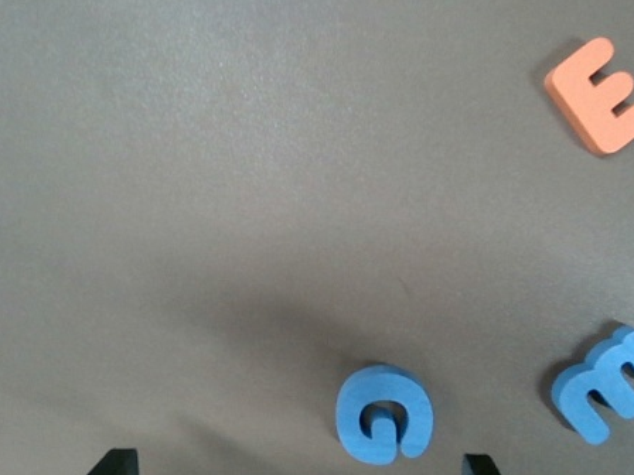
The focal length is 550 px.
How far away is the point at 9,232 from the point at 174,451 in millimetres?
91

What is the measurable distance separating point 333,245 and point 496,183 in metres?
0.056

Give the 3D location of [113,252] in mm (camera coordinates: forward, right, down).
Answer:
(181, -66, 5)

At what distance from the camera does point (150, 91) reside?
6.94 inches

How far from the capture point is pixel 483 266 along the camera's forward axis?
0.579ft

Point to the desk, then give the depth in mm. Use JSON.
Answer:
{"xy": [162, 140], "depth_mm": 177}

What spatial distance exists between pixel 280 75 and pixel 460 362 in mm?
109

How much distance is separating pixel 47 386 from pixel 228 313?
6.7 centimetres

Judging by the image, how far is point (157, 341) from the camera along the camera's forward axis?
0.182 metres

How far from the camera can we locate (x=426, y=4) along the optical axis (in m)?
0.171

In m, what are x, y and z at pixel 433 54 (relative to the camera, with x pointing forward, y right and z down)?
(0.172, 0.036, -0.057)

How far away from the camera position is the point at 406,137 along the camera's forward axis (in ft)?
0.572

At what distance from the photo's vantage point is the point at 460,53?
0.172 metres

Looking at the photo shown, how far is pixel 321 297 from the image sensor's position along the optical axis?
0.588 feet

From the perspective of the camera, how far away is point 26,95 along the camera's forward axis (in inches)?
7.00
